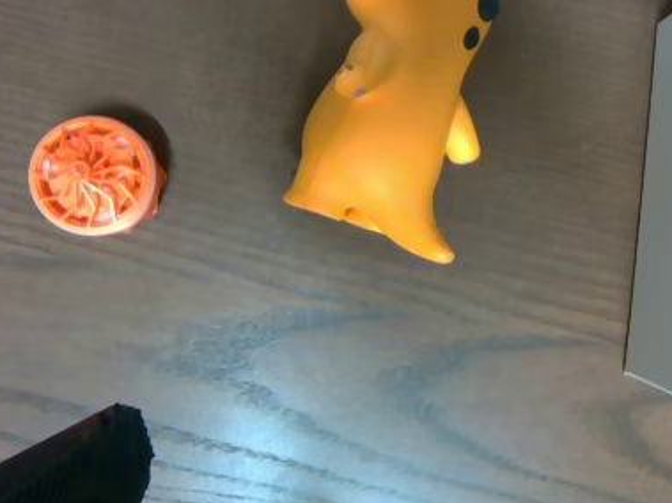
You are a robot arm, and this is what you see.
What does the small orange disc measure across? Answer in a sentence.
The small orange disc is roughly 2.1 inches across.
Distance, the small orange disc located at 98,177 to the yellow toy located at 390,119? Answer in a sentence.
The distance of the small orange disc located at 98,177 from the yellow toy located at 390,119 is about 5.1 inches.
